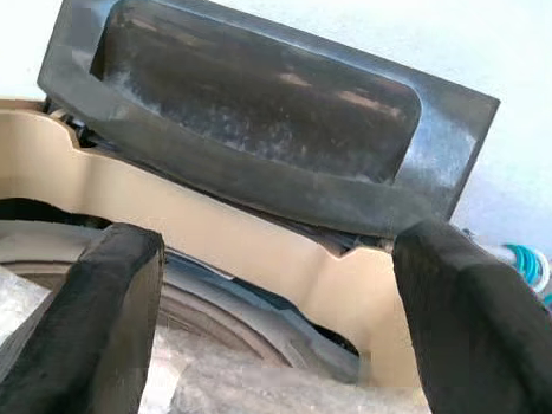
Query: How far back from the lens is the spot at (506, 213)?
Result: 603 millimeters.
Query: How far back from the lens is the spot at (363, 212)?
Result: 435 millimeters.
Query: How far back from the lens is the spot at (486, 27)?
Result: 591 millimeters.
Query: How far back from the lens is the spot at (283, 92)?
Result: 461 millimeters.
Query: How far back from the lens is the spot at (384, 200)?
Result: 435 millimeters.
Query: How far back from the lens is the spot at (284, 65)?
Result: 453 millimeters.
